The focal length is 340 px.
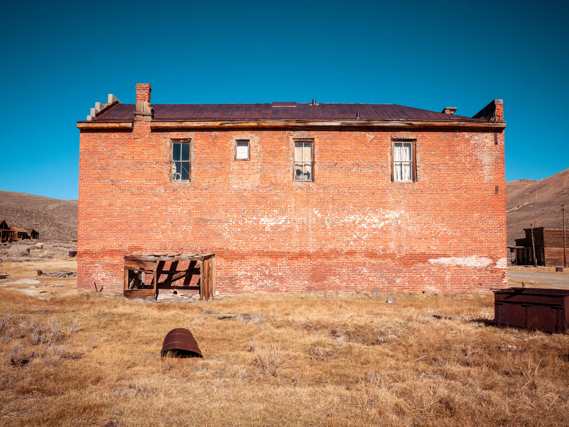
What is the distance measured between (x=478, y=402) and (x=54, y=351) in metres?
6.41

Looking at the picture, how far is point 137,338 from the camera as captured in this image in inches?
271

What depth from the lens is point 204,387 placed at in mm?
4543

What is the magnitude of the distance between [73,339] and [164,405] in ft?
12.3

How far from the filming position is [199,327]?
25.6 feet

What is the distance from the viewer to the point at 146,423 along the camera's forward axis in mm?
3615

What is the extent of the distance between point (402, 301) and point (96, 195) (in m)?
11.8

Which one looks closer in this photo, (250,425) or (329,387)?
(250,425)

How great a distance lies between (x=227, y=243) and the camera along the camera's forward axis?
41.1 ft

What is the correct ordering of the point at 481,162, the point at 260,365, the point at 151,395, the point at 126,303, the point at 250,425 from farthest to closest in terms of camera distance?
1. the point at 481,162
2. the point at 126,303
3. the point at 260,365
4. the point at 151,395
5. the point at 250,425

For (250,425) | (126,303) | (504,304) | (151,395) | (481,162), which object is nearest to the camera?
(250,425)

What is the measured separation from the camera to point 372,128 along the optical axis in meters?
12.9

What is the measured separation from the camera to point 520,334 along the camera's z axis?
6.91 meters

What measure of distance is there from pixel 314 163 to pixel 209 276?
5624mm

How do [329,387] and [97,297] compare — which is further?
[97,297]

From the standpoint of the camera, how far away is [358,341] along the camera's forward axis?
6812 millimetres

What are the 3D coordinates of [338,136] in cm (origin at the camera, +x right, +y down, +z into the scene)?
(204, -292, 1286)

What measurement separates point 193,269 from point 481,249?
1053 cm

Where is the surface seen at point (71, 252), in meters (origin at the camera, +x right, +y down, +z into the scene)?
(-17.80, 3.25, 28.28)

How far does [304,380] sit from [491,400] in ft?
7.75

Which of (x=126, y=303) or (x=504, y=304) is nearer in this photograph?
(x=504, y=304)

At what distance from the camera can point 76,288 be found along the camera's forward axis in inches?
536

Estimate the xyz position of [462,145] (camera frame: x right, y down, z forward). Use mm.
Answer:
(6699, -2579, 12734)
